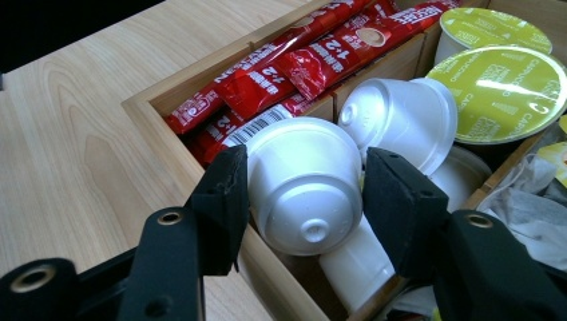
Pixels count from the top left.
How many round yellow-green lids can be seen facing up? Two round yellow-green lids can be seen facing up.
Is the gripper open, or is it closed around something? Closed around a white capsule
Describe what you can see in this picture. A black gripper is holding a white capsule over a wooden box with several compartments. The box contains red stick packets, more white capsules and some with yellow-green lids. It sits on a light wood-grain surface.
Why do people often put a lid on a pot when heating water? A lid keeps the heat in, so the water boils sooner.
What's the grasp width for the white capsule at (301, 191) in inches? About 1.3 inches.
